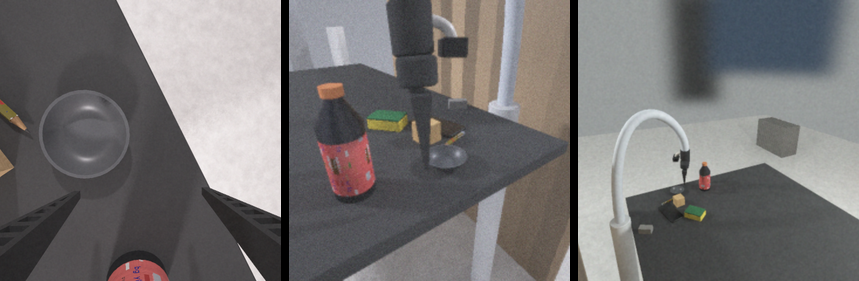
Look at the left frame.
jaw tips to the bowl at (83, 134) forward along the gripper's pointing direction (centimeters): 5
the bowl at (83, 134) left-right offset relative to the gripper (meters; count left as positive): 0.06
